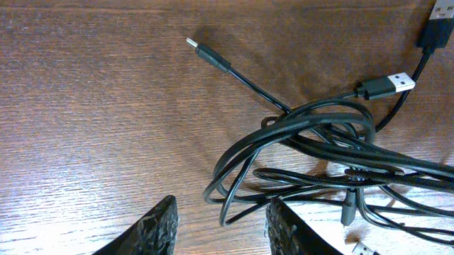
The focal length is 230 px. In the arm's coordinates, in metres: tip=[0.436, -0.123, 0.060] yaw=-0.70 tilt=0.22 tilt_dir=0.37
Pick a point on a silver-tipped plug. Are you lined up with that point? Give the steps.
Silver-tipped plug: pixel (191, 42)
Spot straight below the gripper: (215, 150)
Error right in the picture ≈ -0.014 m
Error up in the picture ≈ 0.071 m
Picture right, in the arm's axes = (cos(yaw), sin(yaw)) = (cos(-0.70), sin(-0.70)) = (0.765, -0.644)
Picture up, in the arm's axes = (-sin(yaw), cos(yaw)) = (0.644, 0.765)
Move = error right · picture right + error up · picture up = -0.014 · (0.765, -0.644) + 0.071 · (0.644, 0.765) = (0.035, 0.063) m
New position = tip + move = (0.436, -0.123) + (0.035, 0.063) = (0.471, -0.060) m
Length of the move = √(0.035² + 0.063²) = 0.072 m
Lined up (within 0.02 m)? 0.072 ≥ 0.02, so no
